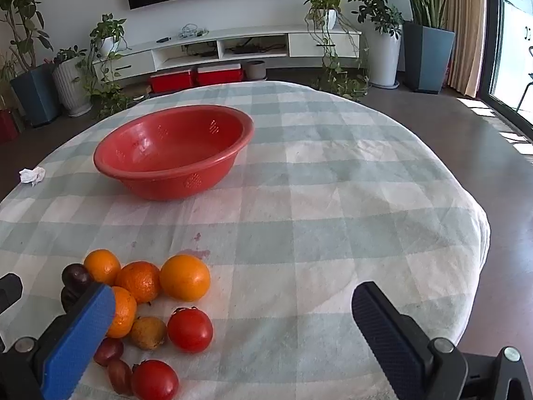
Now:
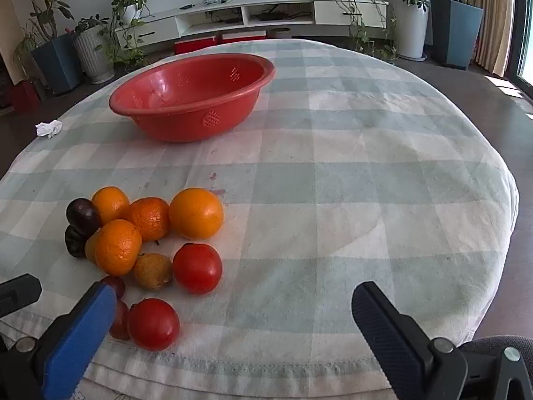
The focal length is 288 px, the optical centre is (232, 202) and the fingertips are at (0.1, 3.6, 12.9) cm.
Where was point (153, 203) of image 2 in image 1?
[145, 270]
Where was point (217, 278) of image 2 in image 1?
[209, 339]
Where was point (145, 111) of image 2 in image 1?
[130, 174]
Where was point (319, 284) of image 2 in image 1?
[299, 340]
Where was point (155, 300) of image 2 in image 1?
[155, 361]
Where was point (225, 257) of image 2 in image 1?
[214, 317]
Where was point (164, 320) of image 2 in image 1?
[165, 379]
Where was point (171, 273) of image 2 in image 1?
[165, 335]
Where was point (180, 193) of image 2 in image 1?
[170, 260]
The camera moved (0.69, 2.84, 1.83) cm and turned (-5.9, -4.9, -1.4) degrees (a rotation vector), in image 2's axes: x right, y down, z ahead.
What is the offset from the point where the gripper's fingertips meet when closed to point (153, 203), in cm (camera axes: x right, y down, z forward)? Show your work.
Same point in image 1: (145, 270)
Lens distortion: too large to triangulate
Depth ≈ 21.1 cm
Right of the camera = (x - centre x) × depth / focal length = (153 - 232) × 21.1 / 288 = -5.8 cm
Down from the camera = (y - centre y) × depth / focal length = (203 - 202) × 21.1 / 288 = 0.1 cm
From the fingertips = (right, down, depth) - fingertips = (-5.8, 0.1, 21.1) - (0.1, 3.6, 12.9) = (-5.9, -3.5, 8.2) cm
Between the fingers? no
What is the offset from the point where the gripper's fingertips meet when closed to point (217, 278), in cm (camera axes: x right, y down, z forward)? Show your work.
Same point in image 1: (209, 339)
Lens distortion: too large to triangulate
Depth ≈ 17.3 cm
Right of the camera = (x - centre x) × depth / focal length = (217 - 232) × 17.3 / 288 = -0.9 cm
Down from the camera = (y - centre y) × depth / focal length = (278 - 202) × 17.3 / 288 = 4.6 cm
From the fingertips = (right, down, depth) - fingertips = (-0.9, 4.6, 17.3) - (0.1, 3.6, 12.9) = (-1.0, 1.0, 4.4) cm
Between the fingers? no
